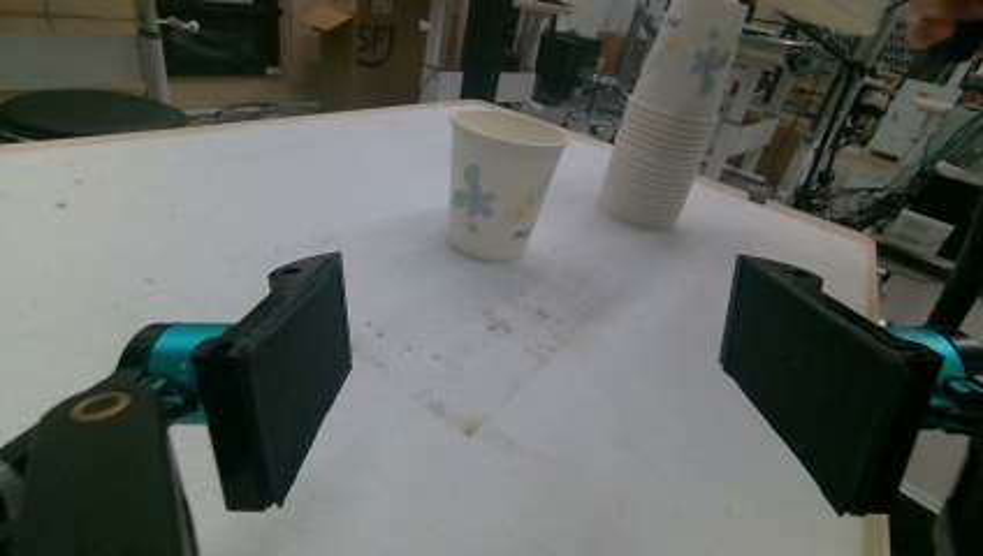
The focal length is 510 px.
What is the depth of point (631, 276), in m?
0.34
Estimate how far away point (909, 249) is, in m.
2.50
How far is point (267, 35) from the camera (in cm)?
255.2
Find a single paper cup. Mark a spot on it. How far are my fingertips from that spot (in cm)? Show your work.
Where the fingertips would meet: pixel (534, 310), depth ≈ 11.4 cm
Single paper cup: pixel (501, 184), depth ≈ 29.0 cm
Ahead = object depth - fingertip depth = 29.0 - 11.4 = 17.6 cm
Right of the fingertips ≈ -0.4 cm
Down from the fingertips ≈ -6.1 cm
Straight-line distance = √(ahead² + right² + down²) = √(17.6² + (-0.4)² + (-6.1)²) = 18.6 cm
